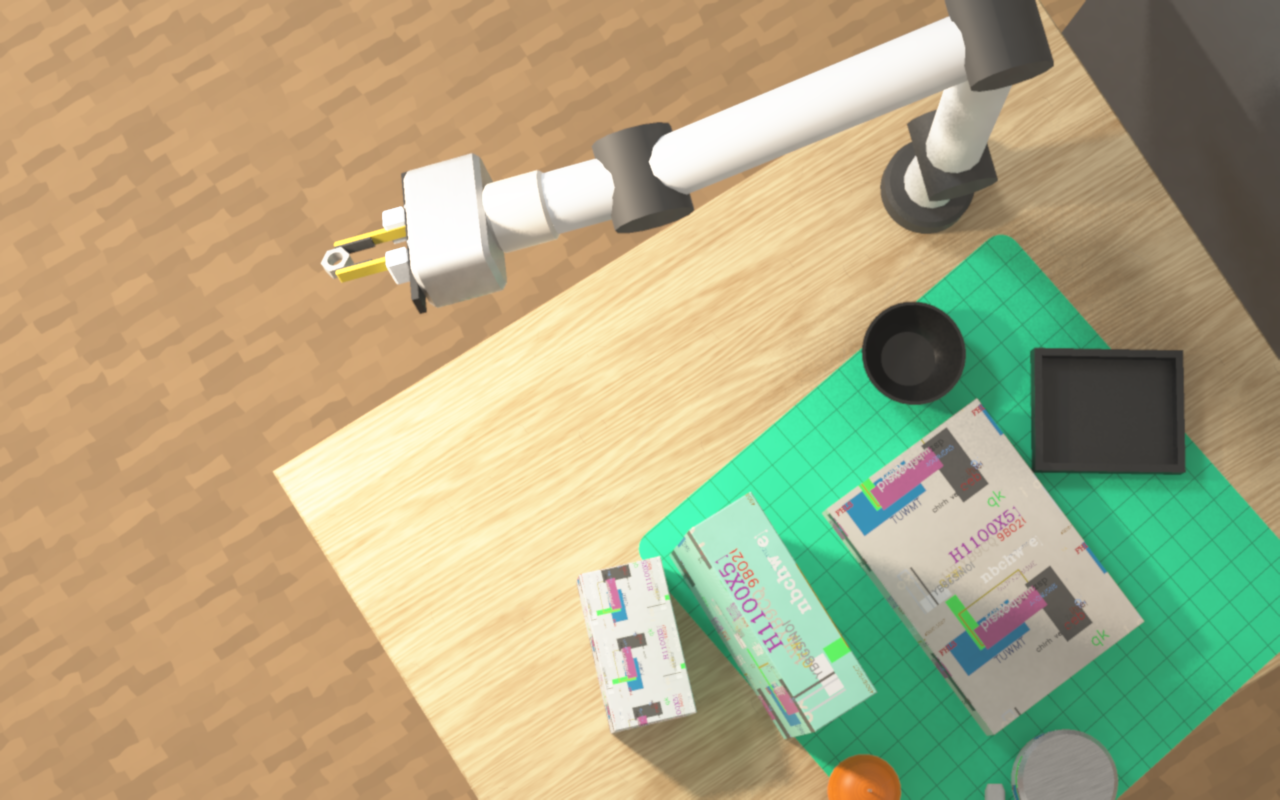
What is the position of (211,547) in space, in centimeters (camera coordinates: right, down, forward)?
(-47.0, 16.2, 314.8)

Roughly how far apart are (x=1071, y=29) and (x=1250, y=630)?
0.723 metres

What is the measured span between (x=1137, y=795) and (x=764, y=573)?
1101 millimetres

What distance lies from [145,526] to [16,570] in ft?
0.482

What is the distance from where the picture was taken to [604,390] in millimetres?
2450

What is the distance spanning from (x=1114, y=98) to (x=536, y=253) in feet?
2.272

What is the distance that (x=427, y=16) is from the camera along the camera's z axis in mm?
3248

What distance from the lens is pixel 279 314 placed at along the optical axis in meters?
3.189

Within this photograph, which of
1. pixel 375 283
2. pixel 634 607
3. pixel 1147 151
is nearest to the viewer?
pixel 634 607

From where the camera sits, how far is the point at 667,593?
92.70 inches

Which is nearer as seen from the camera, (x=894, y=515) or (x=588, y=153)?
(x=894, y=515)

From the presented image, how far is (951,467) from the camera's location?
242.2 centimetres

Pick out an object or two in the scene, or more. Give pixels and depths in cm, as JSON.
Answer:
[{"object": "book", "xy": [982, 568], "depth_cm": 241.1}, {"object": "tray", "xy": [1107, 411], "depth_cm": 247.0}]

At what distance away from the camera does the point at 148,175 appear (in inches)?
126.11

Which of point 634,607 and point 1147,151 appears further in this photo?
point 1147,151

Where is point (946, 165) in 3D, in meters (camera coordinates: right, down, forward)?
(0.245, -0.188, 2.296)

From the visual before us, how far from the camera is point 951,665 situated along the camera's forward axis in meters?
2.398

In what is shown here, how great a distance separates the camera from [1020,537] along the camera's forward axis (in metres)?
2.417
